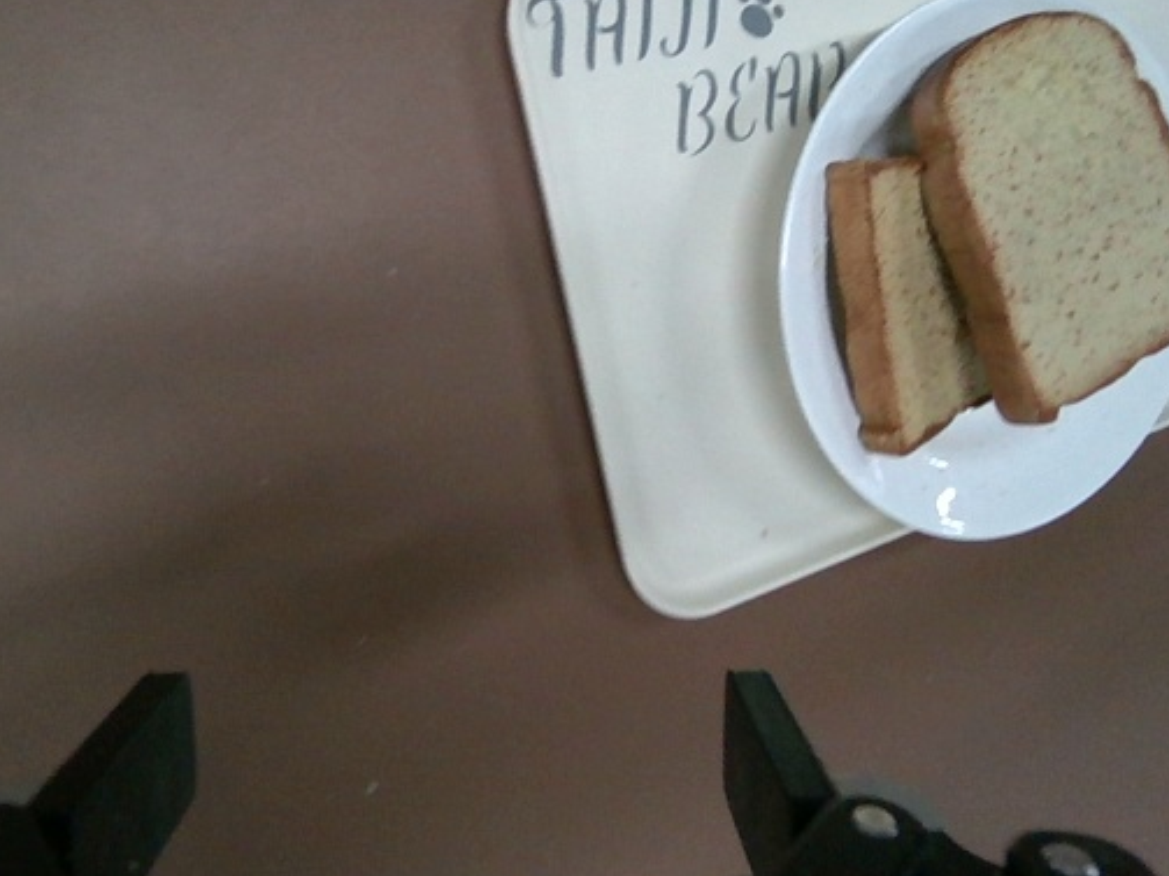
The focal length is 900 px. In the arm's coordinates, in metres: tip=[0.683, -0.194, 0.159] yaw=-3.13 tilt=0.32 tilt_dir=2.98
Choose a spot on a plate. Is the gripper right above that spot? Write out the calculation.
Plate: pixel (988, 479)
Spot straight below the gripper: (344, 467)
Gap right in the picture ≈ 0.278 m
Gap up in the picture ≈ -0.033 m
Picture right, in the arm's axes = (cos(yaw), sin(yaw)) = (cos(-3.13), sin(-3.13)) = (-1.000, -0.012)
Picture up, in the arm's axes = (-sin(yaw), cos(yaw)) = (0.012, -1.000)
Move = gap right * picture right + gap up * picture up = 0.278 * (-1.000, -0.012) + (-0.033) * (0.012, -1.000) = (-0.278, 0.030) m
New position = tip + move = (0.683, -0.194) + (-0.278, 0.030) = (0.405, -0.164) m
Distance to move = sqrt((-0.278)^2 + 0.030^2) = 0.280 m
Lined up (within 0.02 m)? 0.280 >= 0.02, so no
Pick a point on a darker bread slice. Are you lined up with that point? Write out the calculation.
Darker bread slice: pixel (1081, 259)
Spot straight below the gripper: (344, 467)
Gap right in the picture ≈ 0.272 m
Gap up in the picture ≈ 0.066 m
Picture right, in the arm's axes = (cos(yaw), sin(yaw)) = (cos(-3.13), sin(-3.13)) = (-1.000, -0.012)
Picture up, in the arm's axes = (-sin(yaw), cos(yaw)) = (0.012, -1.000)
Move = gap right * picture right + gap up * picture up = 0.272 * (-1.000, -0.012) + 0.066 * (0.012, -1.000) = (-0.271, -0.069) m
New position = tip + move = (0.683, -0.194) + (-0.271, -0.069) = (0.412, -0.263) m
Distance to move = sqrt((-0.271)^2 + (-0.069)^2) = 0.280 m
Lined up (within 0.02 m)? 0.280 >= 0.02, so no
